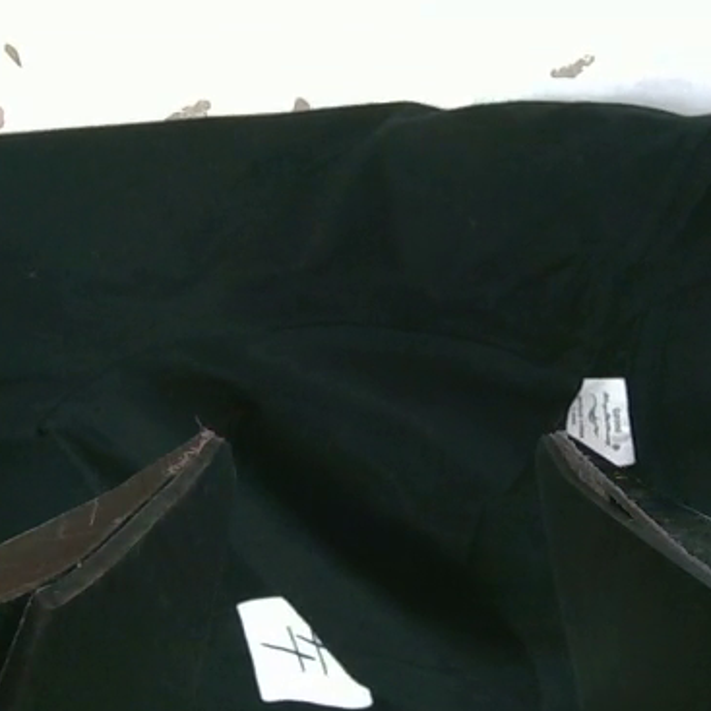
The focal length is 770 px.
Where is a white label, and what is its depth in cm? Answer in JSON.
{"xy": [303, 655], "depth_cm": 30.5}
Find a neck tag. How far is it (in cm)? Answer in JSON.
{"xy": [599, 421], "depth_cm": 25.1}
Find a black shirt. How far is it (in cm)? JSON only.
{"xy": [336, 248], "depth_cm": 25.4}
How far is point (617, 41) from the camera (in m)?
0.22
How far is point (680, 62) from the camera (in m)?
0.22
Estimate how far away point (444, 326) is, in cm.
25.7
